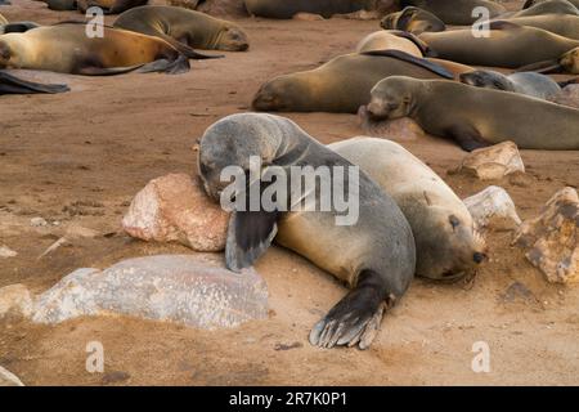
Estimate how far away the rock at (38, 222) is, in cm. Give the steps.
Opposite edges: (29, 222), (47, 222)
True span ≈ 7.8 cm
Span in pixels = 47 - 29 = 18 px
Focal length ≈ 1010 px
Distance from the camera = focal length * true span / span in pixels = 1010 * 7.8 / 18 = 437.7 cm
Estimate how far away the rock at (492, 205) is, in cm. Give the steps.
Opposite edges: (489, 185), (511, 229)
True span ≈ 24.3 cm
Span in pixels = sqrt((511 - 489)^2 + (229 - 185)^2) = 49 px
Distance from the camera = focal length * true span / span in pixels = 1010 * 24.3 / 49 = 500.9 cm
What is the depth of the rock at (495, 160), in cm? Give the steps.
Opposite edges: (458, 169), (520, 152)
True span ≈ 37.7 cm
Span in pixels = sqrt((520 - 458)^2 + (169 - 152)^2) = 64 px
Distance from the camera = focal length * true span / span in pixels = 1010 * 37.7 / 64 = 595.0 cm
